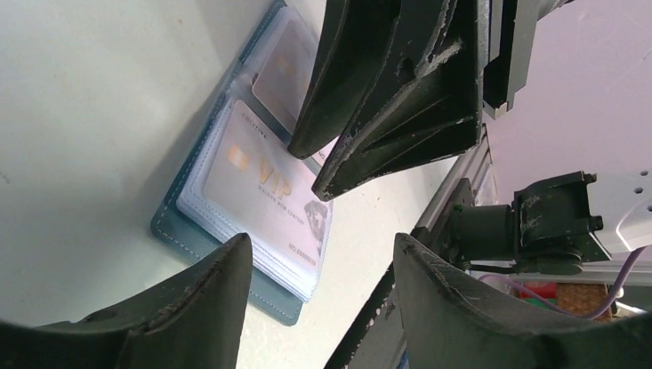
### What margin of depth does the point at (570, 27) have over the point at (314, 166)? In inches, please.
14 in

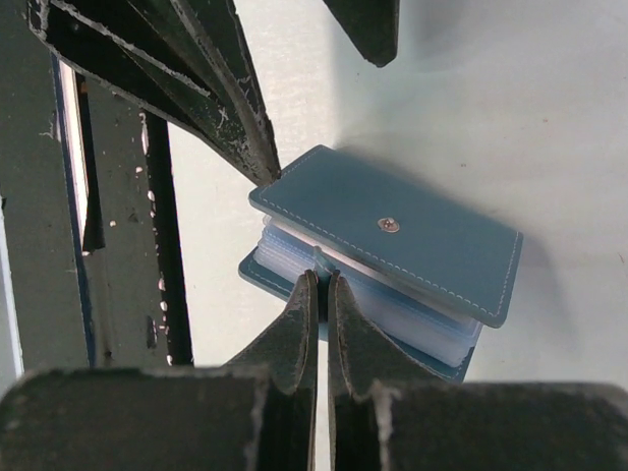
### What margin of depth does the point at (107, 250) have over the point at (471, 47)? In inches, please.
3 in

